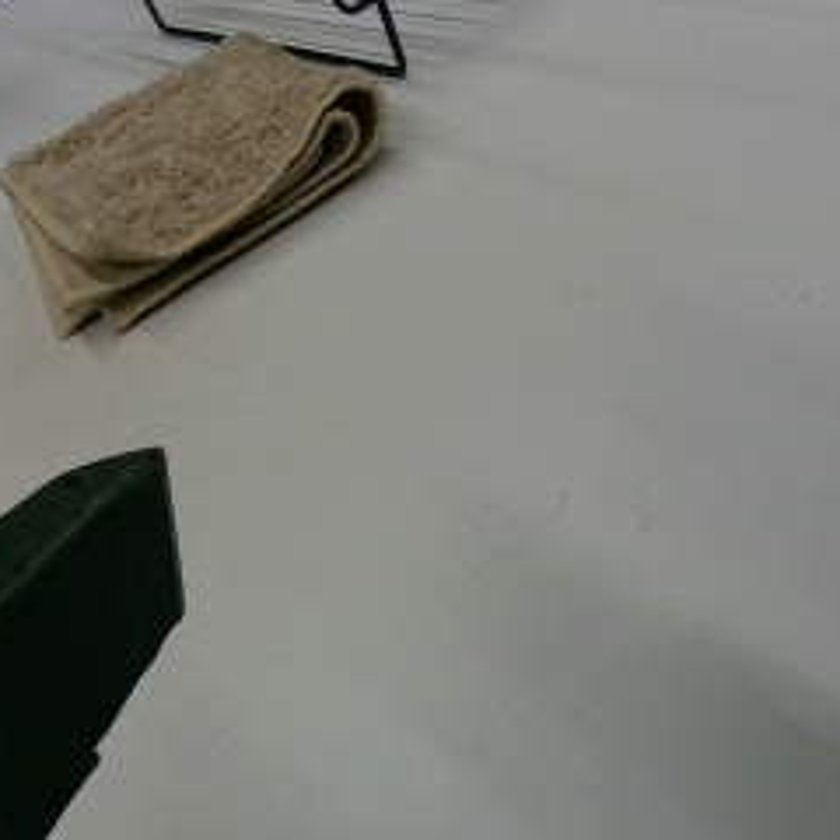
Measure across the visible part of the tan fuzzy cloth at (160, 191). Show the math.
Real size ~ 13.3 cm
Edges: (35, 263), (366, 74)
Apparent size = sqrt((366 - 35)**2 + (263 - 74)**2) = 381 px
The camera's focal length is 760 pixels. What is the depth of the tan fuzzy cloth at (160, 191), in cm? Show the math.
Distance from the camera = focal length * real size / apparent size = 760 * 13.3 / 381 = 26.5 cm
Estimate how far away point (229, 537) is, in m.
0.18
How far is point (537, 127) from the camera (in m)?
0.27
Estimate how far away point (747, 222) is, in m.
0.21
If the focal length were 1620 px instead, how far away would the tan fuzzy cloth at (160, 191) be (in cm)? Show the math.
Distance from the camera = focal length * real size / apparent size = 1620 * 13.3 / 381 = 56.6 cm
